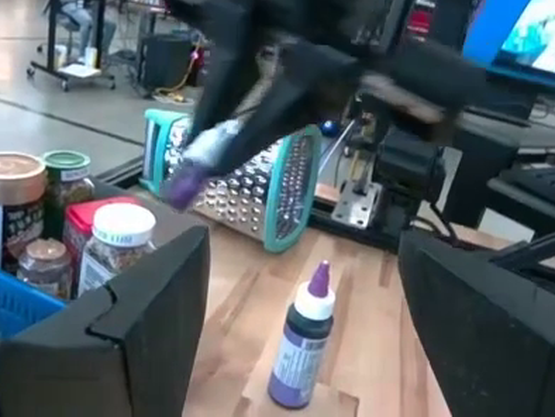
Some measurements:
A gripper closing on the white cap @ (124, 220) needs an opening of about 4.3 centimetres.
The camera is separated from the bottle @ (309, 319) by 31.9 centimetres.
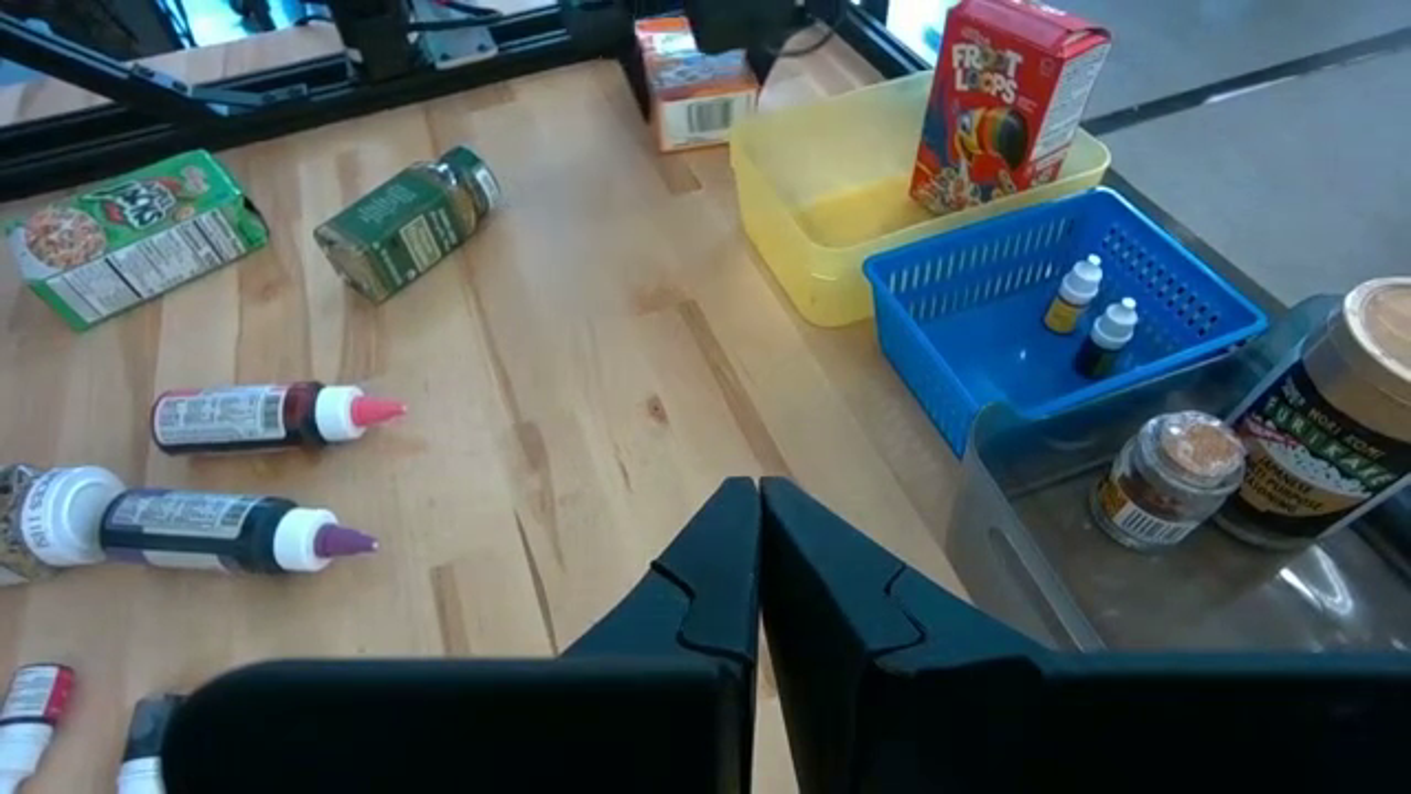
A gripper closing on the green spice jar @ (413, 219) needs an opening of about 5.5 centimetres.
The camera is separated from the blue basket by 39.1 centimetres.
